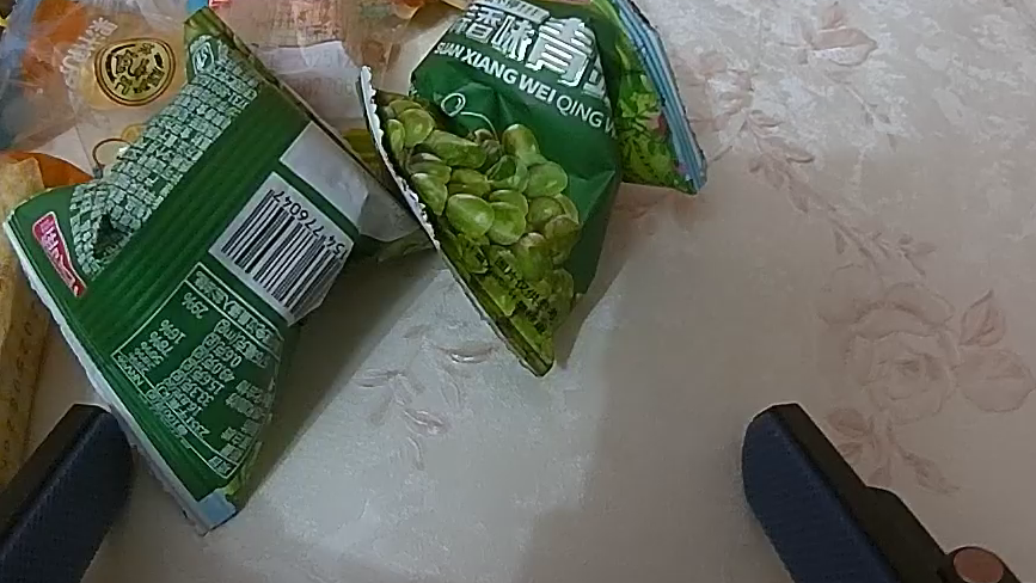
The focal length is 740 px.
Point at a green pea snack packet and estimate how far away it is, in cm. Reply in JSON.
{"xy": [513, 140], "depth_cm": 11.6}
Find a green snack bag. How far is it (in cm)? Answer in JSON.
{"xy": [182, 269], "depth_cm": 9.7}
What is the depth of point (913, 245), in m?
0.135
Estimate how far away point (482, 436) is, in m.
0.114
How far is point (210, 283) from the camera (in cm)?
9.8
